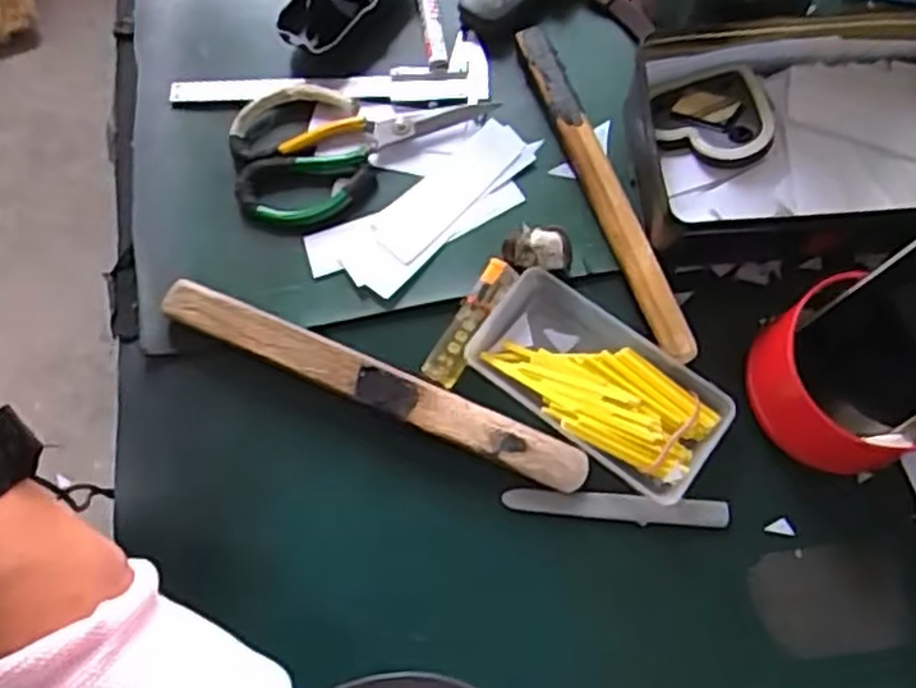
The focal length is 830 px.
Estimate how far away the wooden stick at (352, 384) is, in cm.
51.1
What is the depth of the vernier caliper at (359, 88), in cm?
60.3
